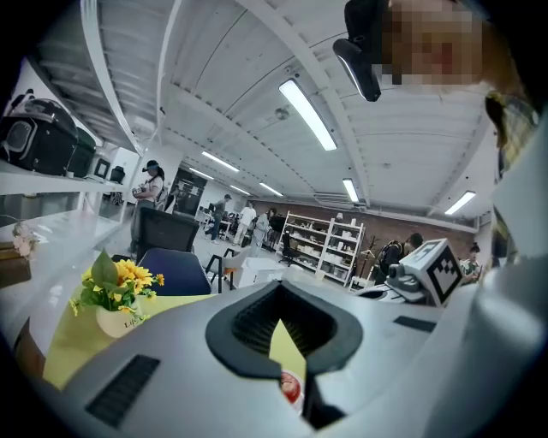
1. Who's farther from the camera here, the surface at x=282, y=157 or the surface at x=312, y=245?
The surface at x=312, y=245, by depth.
2. Compute the depth of the surface at x=224, y=265 in camera coordinates.
Somewhere near 4.4 feet.
3. What is the depth value of the surface at x=234, y=198?
Roughly 16.5 feet.
4. Quick one: depth of the surface at x=349, y=180?
8.1 feet.
5. Depth of the surface at x=348, y=227 from the viewer?
I'd say 12.8 feet.
6. The surface at x=175, y=125 is how far from the camera?
8.4 feet.
7. Now find how far the surface at x=349, y=180 is from the surface at x=224, y=265.
Around 9.1 feet, point to point.
